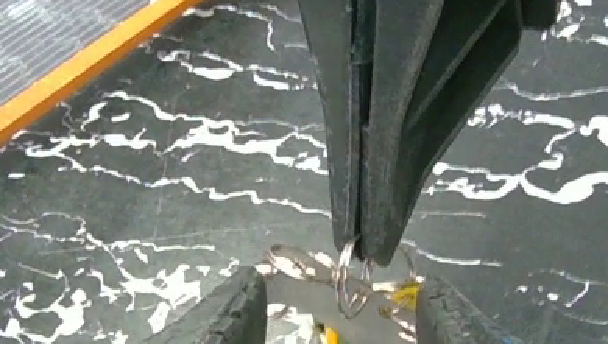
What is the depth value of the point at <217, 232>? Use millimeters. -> 351 mm
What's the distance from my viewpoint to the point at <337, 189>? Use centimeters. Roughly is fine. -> 17 cm
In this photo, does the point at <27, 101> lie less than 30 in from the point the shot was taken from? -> yes
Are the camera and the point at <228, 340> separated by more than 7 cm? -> yes
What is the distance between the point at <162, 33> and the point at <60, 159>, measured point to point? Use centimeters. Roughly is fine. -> 12 cm
